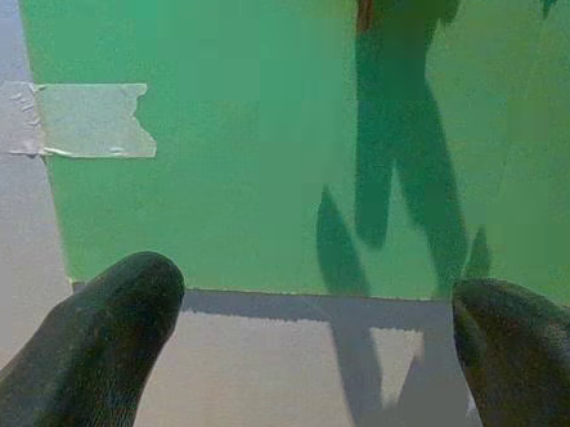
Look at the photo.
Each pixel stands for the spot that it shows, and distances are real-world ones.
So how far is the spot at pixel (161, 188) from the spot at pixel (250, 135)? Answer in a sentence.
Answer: A string stretched from the spot at pixel (161, 188) to the spot at pixel (250, 135) would measure 2.7 in.
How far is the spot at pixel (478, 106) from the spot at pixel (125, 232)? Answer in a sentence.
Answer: The estimated distance from the spot at pixel (125, 232) to the spot at pixel (478, 106) is 9.1 in.
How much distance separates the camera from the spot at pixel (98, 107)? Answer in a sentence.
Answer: The depth at the spot at pixel (98, 107) is 12.3 in.
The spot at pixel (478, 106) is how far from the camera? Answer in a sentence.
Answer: In camera coordinates, the spot at pixel (478, 106) has a depth of 11.4 in.
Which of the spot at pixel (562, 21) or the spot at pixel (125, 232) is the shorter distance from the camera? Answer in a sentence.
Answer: Looking at the spot at pixel (562, 21) and the spot at pixel (125, 232), what sits nearer the lens is the spot at pixel (562, 21).
